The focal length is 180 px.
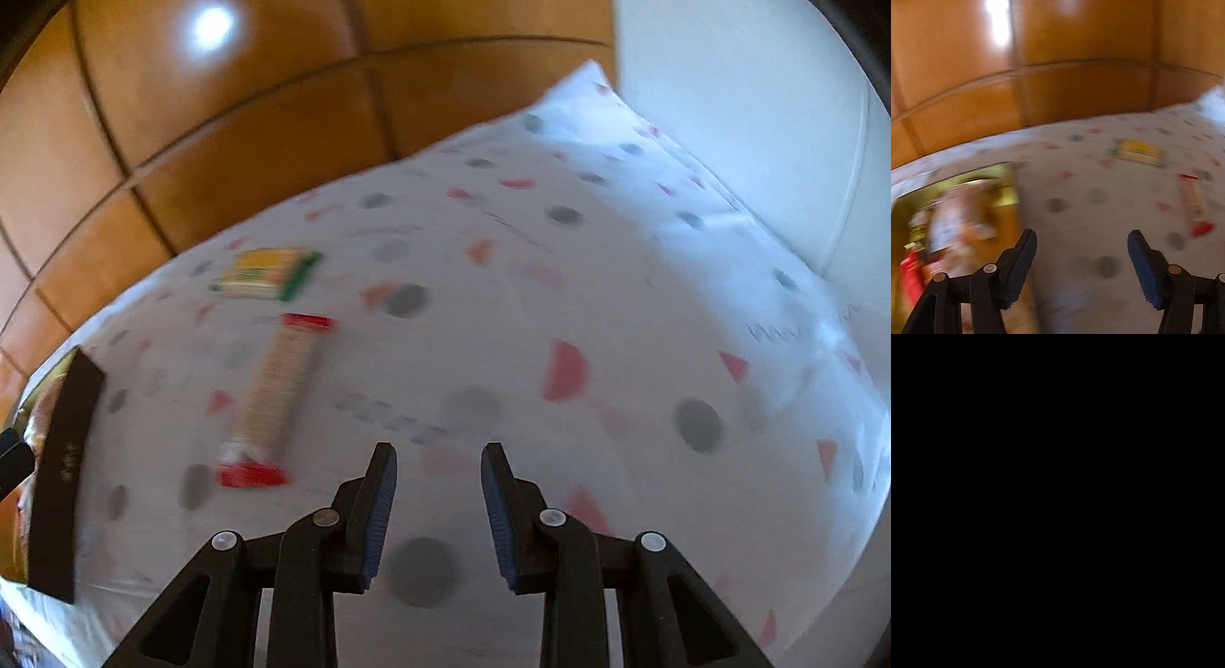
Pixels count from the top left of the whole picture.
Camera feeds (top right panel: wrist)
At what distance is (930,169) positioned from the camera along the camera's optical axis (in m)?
0.402

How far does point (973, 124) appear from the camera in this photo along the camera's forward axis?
0.474 meters

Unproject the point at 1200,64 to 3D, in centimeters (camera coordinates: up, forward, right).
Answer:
(37.0, 40.5, 46.2)

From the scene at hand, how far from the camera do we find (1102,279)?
0.577 ft

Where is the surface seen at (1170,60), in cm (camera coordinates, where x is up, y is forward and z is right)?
(33.7, 40.7, 32.5)

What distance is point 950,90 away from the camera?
400 millimetres

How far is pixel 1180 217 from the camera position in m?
0.220

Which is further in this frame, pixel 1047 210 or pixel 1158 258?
pixel 1047 210

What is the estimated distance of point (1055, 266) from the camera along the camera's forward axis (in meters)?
0.196

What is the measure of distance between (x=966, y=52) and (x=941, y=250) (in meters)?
0.430

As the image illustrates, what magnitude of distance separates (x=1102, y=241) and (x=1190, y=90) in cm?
59.5

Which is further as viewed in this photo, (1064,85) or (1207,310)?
(1064,85)

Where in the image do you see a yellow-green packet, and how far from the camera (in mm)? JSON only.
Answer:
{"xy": [1141, 151], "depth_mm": 329}

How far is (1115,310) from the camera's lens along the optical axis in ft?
0.469

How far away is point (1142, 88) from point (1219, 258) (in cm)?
48.2

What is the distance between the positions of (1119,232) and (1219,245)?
0.159 meters

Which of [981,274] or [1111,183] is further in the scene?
[1111,183]

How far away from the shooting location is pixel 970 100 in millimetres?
431
